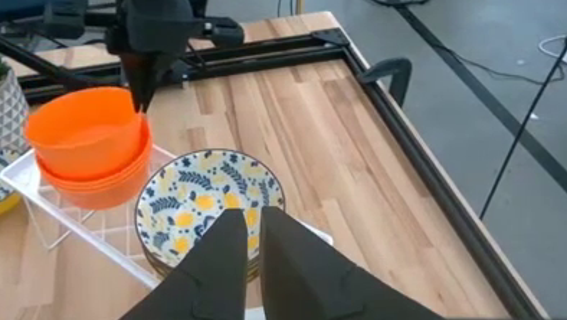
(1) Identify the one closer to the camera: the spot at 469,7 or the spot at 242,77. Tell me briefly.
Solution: The spot at 242,77, by the look of it.
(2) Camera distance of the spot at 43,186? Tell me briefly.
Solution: Depth: 49.4cm.
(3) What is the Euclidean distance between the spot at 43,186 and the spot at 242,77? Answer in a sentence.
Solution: It comes to 46.6cm.
